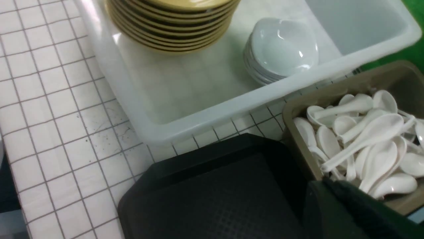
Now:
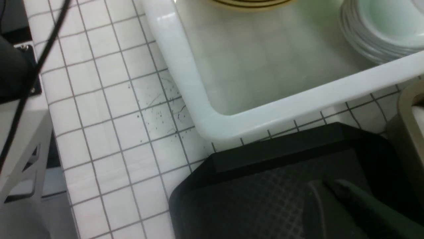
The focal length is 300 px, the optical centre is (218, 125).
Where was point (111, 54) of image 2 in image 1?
[61, 91]
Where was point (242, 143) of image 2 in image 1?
[176, 154]
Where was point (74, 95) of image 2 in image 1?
[28, 126]
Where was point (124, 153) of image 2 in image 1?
[74, 173]
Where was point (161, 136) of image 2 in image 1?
[108, 156]
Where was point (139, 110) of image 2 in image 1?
[88, 135]
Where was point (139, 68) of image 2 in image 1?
[87, 100]
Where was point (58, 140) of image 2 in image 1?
[12, 166]
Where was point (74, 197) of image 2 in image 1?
[29, 215]
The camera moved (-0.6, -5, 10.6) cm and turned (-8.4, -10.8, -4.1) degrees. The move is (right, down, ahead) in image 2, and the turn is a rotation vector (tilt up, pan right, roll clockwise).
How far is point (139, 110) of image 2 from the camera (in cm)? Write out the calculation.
Match in image 1: (88, 135)
Lens distortion: small
With the camera's turn undone = (88, 135) rotated by (8.4, 10.8, 4.1) degrees = (151, 85)
Shift in y = 85 - 110 = -25 px
Pixels from centre = 85 - 125 = -40 px
Depth = (focal length × move down - pixels from centre × move ahead) / shift = (300 × (-5) - (-40) × 10.6) / (-25) = (-1500 - (-424)) / (-25) = -1076 / (-25) = 43.0 cm
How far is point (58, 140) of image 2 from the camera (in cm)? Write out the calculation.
Match in image 1: (12, 166)
Lens distortion: small
With the camera's turn undone = (12, 166) rotated by (8.4, 10.8, 4.1) degrees = (87, 108)
Shift in y = 108 - 140 = -32 px
Pixels from centre = 108 - 125 = -17 px
Depth = (focal length × move down - pixels from centre × move ahead) / shift = (300 × (-5) - (-17) × 10.6) / (-32) = (-1500 - (-180.2)) / (-32) = -1319.8 / (-32) = 41.2 cm
